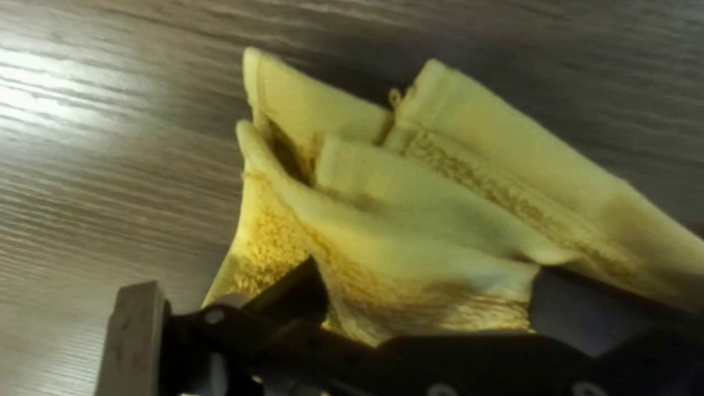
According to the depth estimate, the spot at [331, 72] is 11.1 cm from the camera.
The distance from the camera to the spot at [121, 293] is 10.6 cm.
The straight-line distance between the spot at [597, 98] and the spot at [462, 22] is 4.0 cm.
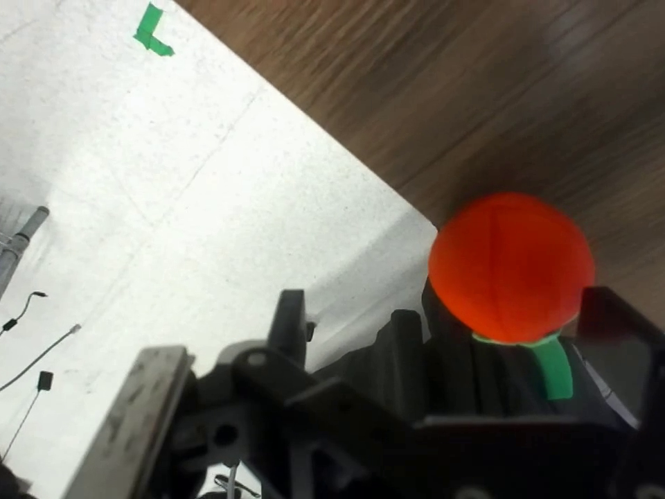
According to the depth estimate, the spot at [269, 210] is 112.0 cm from the camera.
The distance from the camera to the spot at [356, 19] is 14.7 cm.
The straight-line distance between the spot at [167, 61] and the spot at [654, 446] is 95.8 cm.
